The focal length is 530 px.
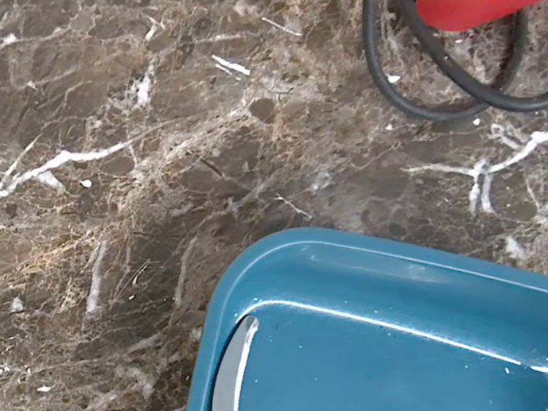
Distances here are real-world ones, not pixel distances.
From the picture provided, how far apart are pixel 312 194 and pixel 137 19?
6.12 inches

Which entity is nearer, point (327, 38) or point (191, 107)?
point (191, 107)

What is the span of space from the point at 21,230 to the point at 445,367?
260 mm

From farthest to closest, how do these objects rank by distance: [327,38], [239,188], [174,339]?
[327,38] > [239,188] > [174,339]

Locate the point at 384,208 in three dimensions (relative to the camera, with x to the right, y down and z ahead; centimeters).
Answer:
(6.1, 0.4, 36.7)

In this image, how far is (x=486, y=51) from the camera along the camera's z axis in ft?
1.354

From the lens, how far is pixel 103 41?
0.344 m

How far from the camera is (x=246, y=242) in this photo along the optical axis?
0.336 m

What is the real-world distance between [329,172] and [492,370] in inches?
5.55

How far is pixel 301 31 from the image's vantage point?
1.256 ft

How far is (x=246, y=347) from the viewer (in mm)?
314

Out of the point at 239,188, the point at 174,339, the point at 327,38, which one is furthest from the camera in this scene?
the point at 327,38

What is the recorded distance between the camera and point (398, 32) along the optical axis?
1.316ft

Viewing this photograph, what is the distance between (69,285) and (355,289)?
163mm

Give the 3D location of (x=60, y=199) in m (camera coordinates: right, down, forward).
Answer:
(-0.131, -0.004, 0.311)

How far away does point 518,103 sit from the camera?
12.26 inches

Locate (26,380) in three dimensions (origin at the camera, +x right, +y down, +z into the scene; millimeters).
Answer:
(-142, 96, 280)

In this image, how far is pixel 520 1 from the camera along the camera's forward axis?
1.308 feet

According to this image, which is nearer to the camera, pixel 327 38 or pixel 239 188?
pixel 239 188

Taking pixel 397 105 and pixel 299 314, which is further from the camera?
pixel 397 105

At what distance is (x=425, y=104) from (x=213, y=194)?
147 mm

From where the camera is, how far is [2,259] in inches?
11.51

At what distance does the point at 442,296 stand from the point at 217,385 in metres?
0.125
